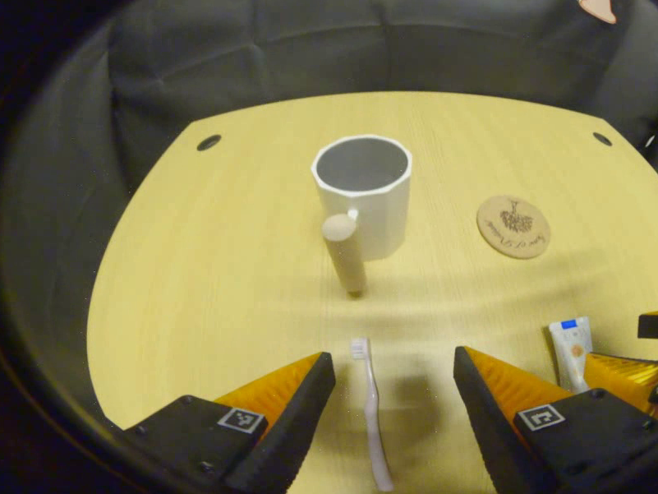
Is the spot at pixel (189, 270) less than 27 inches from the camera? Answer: yep
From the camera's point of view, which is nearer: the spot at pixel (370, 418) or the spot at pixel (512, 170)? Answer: It looks like the spot at pixel (370, 418) is nearer.
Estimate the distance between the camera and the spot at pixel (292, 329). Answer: Around 9 inches.
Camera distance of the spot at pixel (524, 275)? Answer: Maybe 8 inches.
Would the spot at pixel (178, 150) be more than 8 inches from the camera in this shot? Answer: yep
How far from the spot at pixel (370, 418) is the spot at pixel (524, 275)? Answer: Close to 9 inches.
